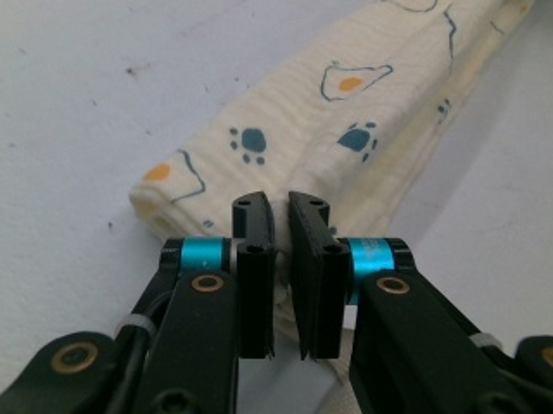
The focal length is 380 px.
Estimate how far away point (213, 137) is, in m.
0.123
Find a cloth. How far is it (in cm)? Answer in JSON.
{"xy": [327, 133], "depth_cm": 12.6}
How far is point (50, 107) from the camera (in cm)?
16.7
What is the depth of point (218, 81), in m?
0.185
